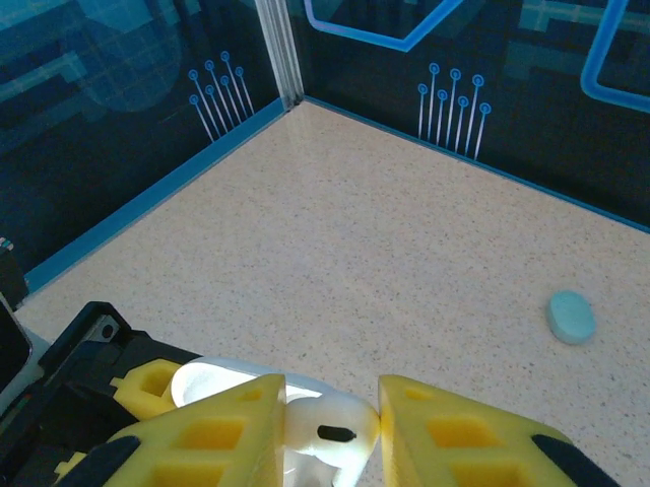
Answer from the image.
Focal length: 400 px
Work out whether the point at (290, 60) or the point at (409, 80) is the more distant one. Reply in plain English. The point at (290, 60) is the more distant one.
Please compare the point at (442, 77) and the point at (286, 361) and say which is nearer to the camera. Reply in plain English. That's the point at (286, 361).
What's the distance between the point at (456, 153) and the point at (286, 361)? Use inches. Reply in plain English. Around 17.7 inches, point to point.
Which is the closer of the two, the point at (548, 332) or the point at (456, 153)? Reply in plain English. Closer: the point at (548, 332)
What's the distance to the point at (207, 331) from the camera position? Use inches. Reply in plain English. 20.5 inches from the camera.
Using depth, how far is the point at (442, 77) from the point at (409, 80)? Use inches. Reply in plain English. Roughly 2.5 inches in a straight line.
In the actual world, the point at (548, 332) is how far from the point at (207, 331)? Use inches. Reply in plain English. It's about 16.4 inches.
